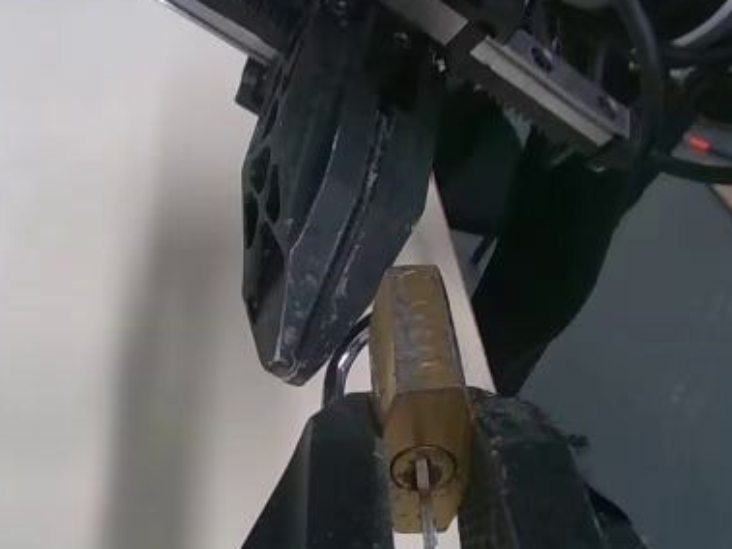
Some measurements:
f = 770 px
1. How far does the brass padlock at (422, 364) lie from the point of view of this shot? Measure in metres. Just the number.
0.087
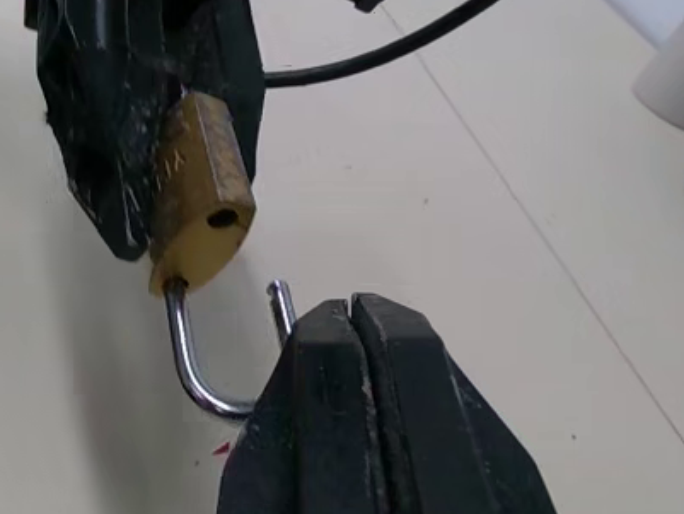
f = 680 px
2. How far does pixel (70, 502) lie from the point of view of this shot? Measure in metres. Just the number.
0.186
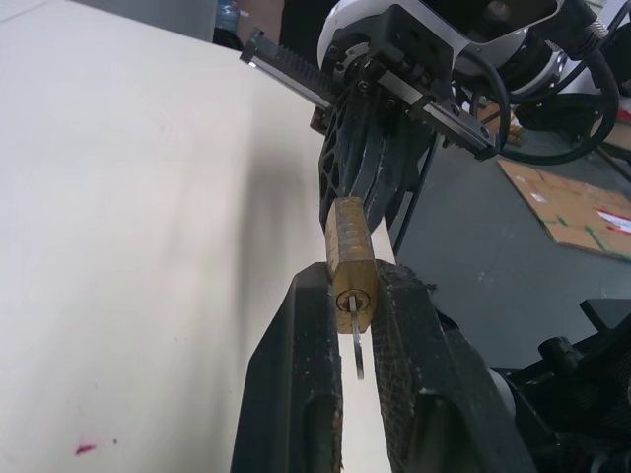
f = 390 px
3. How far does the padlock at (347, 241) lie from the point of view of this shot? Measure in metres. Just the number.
0.089
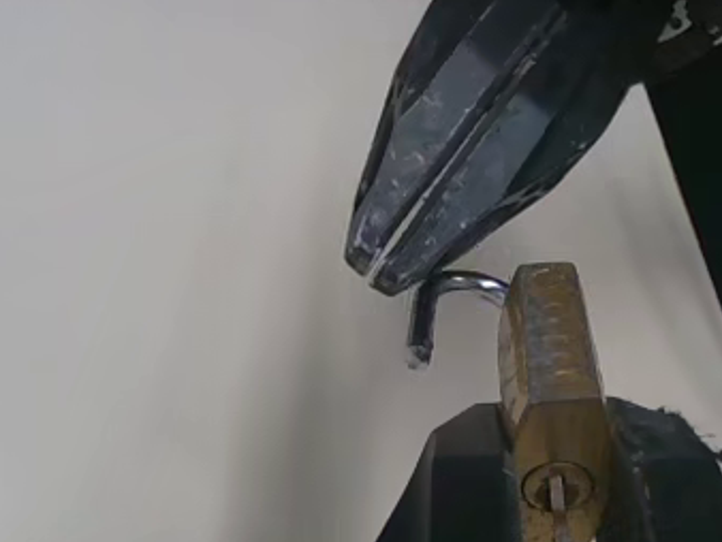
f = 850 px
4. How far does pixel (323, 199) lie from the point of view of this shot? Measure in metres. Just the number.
0.346
